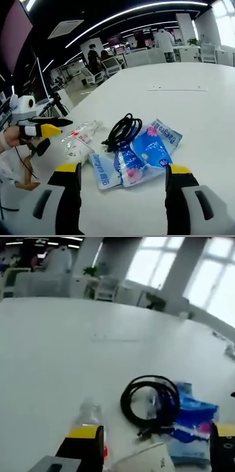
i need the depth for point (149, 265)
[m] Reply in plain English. Relative to the camera, point (149, 265) sits at a depth of 3.38 m.
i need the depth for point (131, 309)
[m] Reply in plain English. Relative to the camera, point (131, 309) sits at a depth of 1.04 m.
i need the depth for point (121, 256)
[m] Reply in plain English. Relative to the camera, point (121, 256) sits at a depth of 4.26 m.
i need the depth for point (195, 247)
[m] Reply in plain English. Relative to the camera, point (195, 247) sits at a depth of 2.20 m.
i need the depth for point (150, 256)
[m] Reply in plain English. Relative to the camera, point (150, 256) sits at a depth of 3.32 m.
